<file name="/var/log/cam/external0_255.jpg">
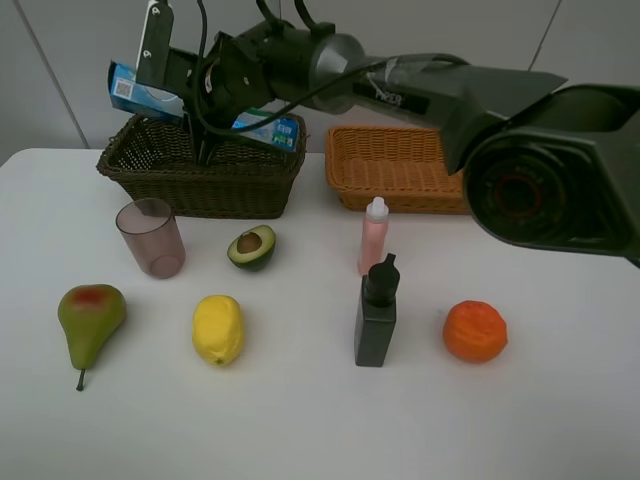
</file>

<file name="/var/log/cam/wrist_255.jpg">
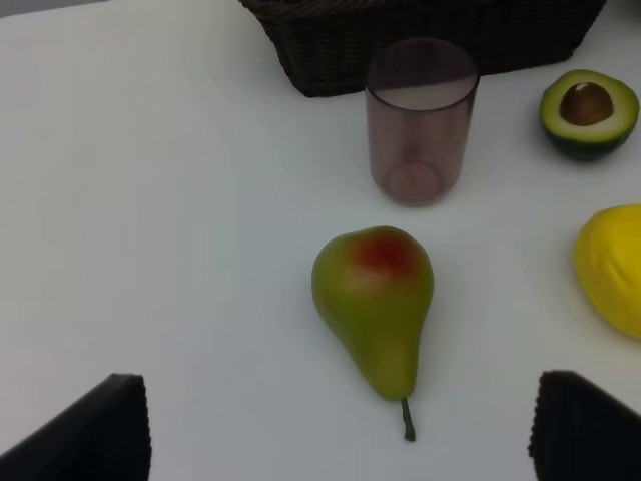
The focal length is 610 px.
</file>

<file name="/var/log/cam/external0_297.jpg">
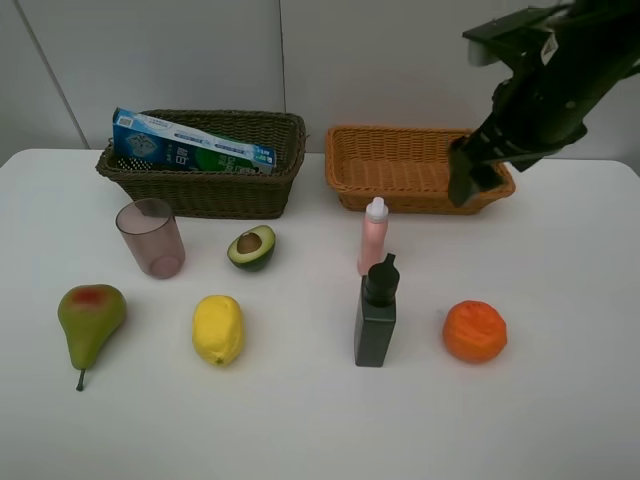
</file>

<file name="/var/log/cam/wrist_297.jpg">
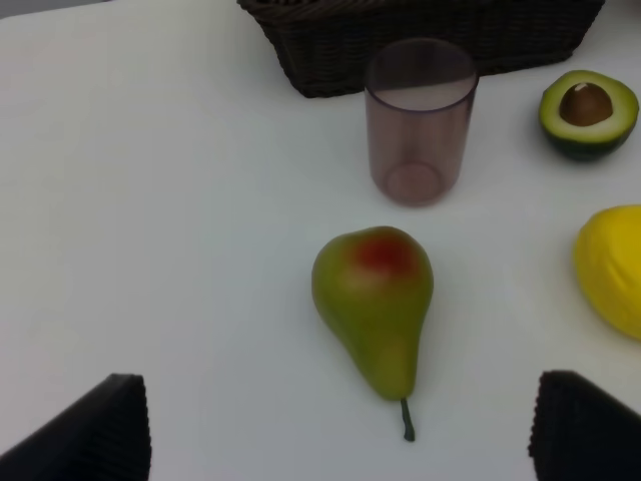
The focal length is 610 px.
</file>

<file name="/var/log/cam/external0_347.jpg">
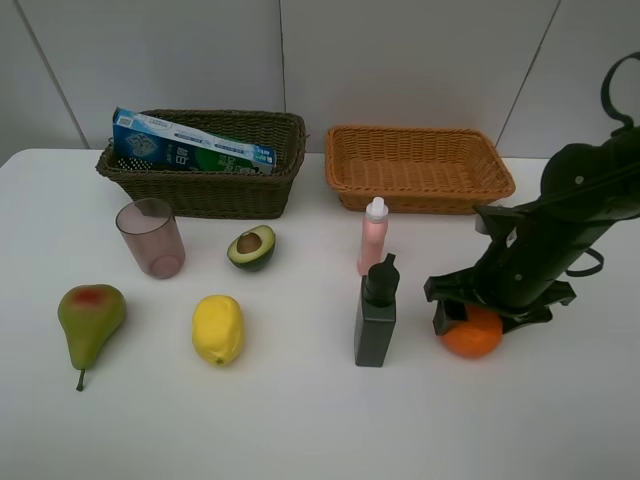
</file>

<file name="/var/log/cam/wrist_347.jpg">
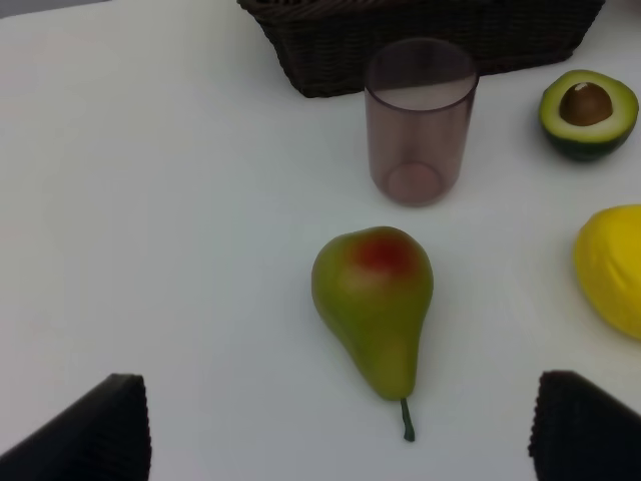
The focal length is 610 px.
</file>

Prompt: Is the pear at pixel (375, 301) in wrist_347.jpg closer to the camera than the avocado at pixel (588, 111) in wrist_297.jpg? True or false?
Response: True.

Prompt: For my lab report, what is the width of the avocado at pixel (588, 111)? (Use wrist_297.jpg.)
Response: 2.5 inches.

